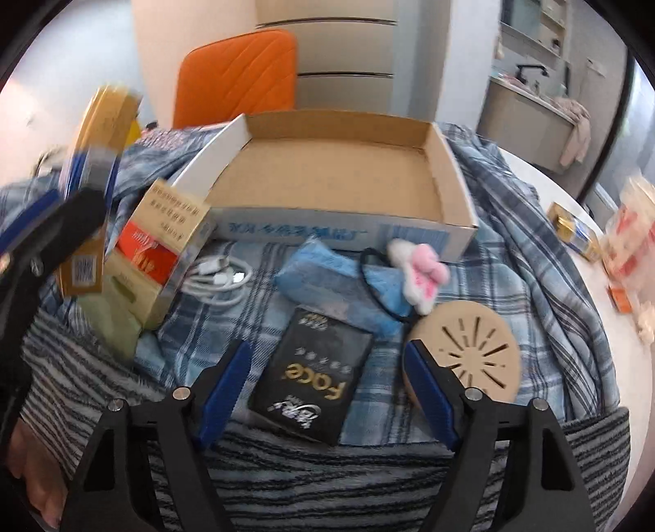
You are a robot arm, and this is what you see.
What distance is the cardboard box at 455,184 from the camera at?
17.9 cm
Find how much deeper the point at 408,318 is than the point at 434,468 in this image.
5.6 cm
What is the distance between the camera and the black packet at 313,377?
11.3 cm
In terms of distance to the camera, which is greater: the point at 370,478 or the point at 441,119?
The point at 441,119
